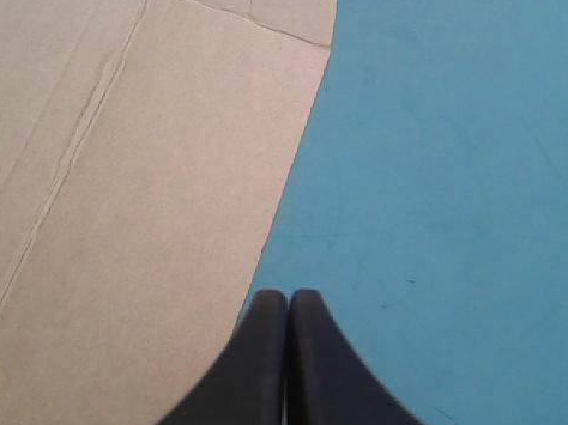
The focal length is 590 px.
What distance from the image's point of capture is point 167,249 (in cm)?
26.4

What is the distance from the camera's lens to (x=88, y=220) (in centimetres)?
26.2

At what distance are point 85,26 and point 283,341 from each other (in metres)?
0.24

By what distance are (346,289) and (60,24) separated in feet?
0.61

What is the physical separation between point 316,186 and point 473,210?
8.0 cm

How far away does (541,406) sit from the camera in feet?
0.90

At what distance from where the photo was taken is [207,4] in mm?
301

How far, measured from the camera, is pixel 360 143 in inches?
11.60

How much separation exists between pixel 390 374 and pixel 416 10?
0.633 feet

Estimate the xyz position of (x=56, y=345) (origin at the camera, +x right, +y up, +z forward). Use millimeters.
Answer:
(-93, -54, 248)

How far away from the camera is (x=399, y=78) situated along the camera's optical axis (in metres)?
0.31

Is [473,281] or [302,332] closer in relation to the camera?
[302,332]

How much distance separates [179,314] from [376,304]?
0.293 feet

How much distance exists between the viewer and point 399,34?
31.6cm

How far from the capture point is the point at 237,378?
8.6 centimetres

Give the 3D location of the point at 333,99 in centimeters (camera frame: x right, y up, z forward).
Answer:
(2.5, 5.7, 29.9)

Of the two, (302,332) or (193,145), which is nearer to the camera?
(302,332)

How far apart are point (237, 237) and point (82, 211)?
7.0 centimetres

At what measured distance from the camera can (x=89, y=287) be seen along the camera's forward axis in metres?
0.26

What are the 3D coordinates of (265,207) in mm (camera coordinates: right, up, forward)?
(-9, 2, 276)
